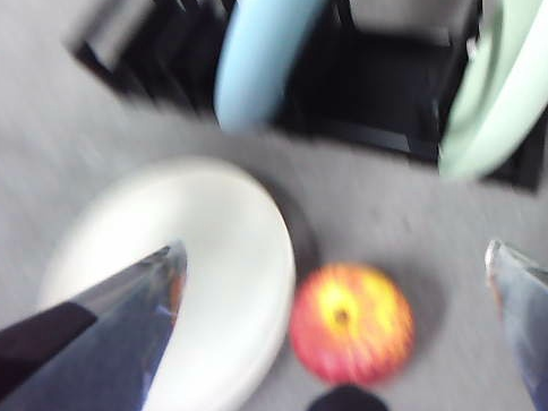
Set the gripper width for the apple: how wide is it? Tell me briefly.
0.070 m wide.
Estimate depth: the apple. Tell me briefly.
I'd say 0.284 m.
